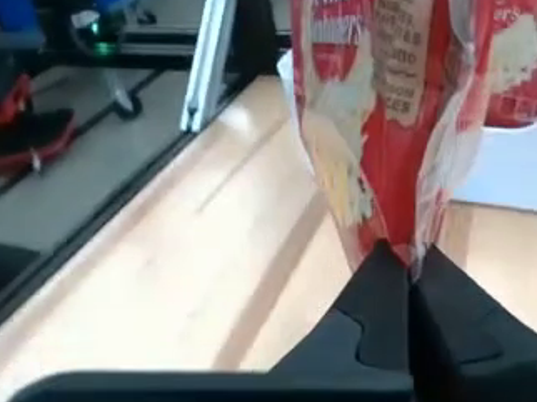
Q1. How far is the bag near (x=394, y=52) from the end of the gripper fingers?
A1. 1.6 inches

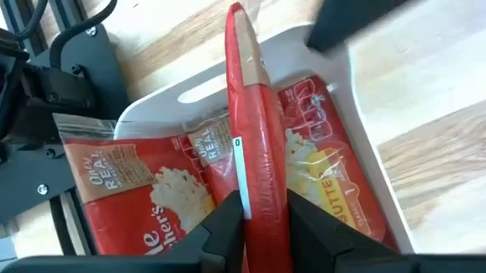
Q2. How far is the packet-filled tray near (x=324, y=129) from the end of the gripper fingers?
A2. 4.0 inches

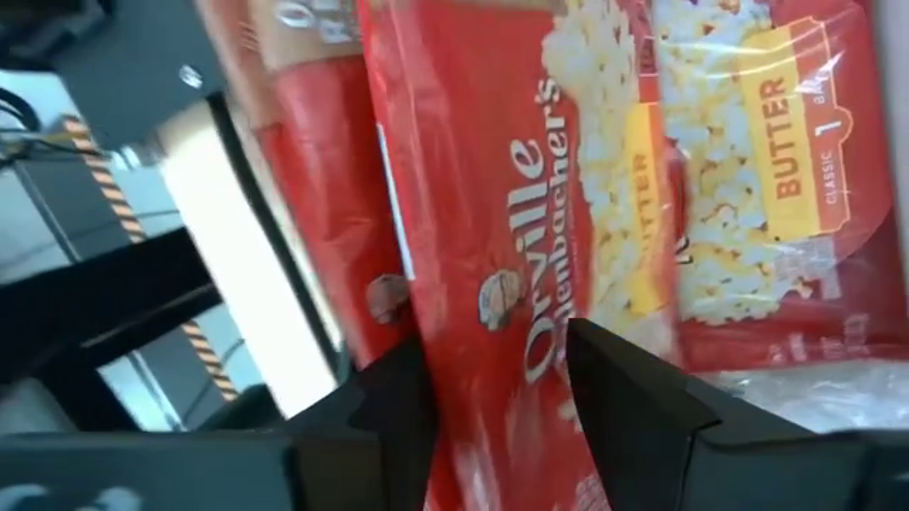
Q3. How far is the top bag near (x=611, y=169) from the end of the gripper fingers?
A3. 2.5 inches

